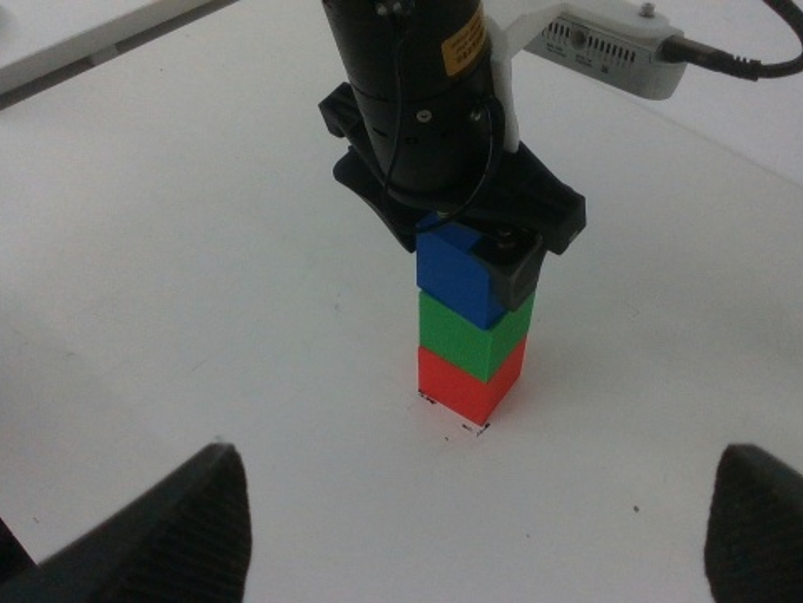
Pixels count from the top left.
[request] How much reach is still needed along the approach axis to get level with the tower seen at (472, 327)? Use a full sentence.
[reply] To be level with the tower seen at (472, 327), the gripper must still advance 28.5 cm.
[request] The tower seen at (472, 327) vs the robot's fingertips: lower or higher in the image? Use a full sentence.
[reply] The tower seen at (472, 327) is higher in the image.
